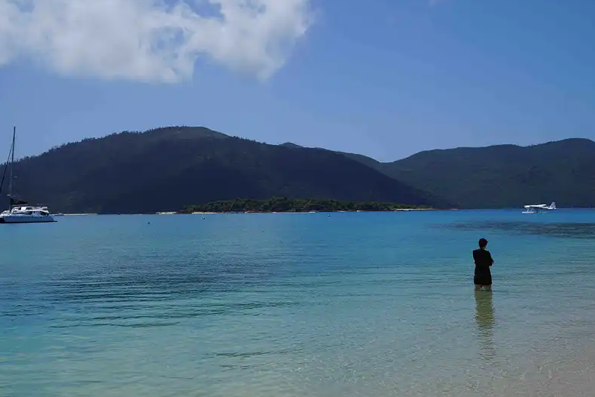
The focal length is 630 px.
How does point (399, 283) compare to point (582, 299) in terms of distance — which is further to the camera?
point (399, 283)

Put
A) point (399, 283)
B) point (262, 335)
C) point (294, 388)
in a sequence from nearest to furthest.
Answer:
point (294, 388) < point (262, 335) < point (399, 283)

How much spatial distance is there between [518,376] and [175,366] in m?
6.74

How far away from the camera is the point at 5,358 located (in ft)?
46.5

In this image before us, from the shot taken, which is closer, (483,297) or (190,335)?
(190,335)

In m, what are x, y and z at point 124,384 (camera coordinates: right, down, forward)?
(-3.16, 3.41, 11.62)

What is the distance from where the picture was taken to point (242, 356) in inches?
535

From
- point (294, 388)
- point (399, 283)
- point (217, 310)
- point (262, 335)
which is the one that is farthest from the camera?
point (399, 283)

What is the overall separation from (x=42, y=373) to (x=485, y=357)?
8.93m

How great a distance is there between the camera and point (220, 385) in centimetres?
1132

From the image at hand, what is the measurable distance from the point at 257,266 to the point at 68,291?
12705 mm

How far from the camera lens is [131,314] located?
66.3 feet

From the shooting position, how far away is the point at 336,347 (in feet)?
47.0

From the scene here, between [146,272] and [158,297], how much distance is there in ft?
37.2

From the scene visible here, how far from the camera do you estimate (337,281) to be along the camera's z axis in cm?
2806

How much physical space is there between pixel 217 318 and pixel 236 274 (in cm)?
1405

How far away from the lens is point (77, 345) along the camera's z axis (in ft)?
50.8

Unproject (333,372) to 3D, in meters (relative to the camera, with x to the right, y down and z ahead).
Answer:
(0.70, 3.34, 12.01)

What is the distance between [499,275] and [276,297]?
1162 centimetres

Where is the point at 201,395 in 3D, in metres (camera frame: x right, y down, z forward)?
(-1.62, 3.36, 10.75)

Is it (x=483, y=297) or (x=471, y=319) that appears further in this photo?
(x=483, y=297)

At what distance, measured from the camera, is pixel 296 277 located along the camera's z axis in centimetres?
3053

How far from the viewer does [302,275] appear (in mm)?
31568
